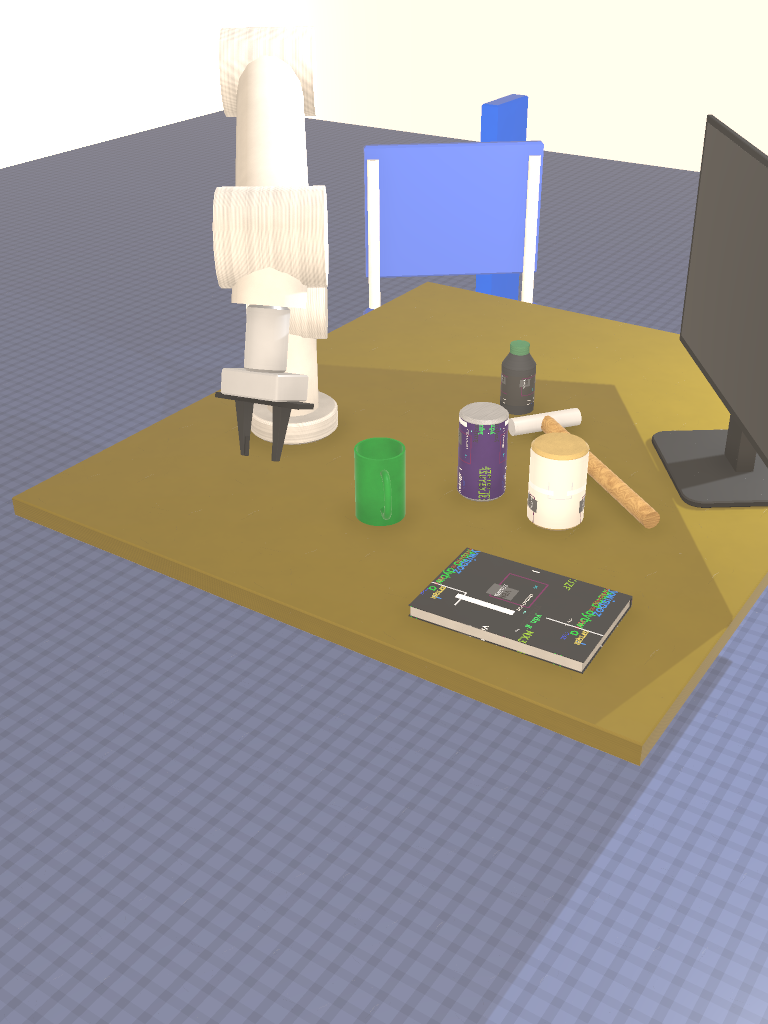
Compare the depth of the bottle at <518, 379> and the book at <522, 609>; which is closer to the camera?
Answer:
the book
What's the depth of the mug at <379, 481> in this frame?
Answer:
1.52 metres
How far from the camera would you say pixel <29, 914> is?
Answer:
1.87 metres
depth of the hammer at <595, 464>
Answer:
1.65 metres
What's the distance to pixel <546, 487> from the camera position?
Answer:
1.51 metres
